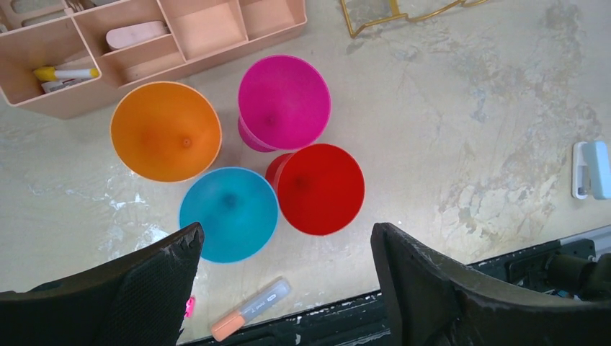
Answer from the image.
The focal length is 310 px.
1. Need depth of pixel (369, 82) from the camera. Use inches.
18.5in
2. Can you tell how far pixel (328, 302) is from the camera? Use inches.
18.2in
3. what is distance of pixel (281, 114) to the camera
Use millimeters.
372mm
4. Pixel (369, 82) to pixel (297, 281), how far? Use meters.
0.315m
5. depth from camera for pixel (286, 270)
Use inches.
17.5in
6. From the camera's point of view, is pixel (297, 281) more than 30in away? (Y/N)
N
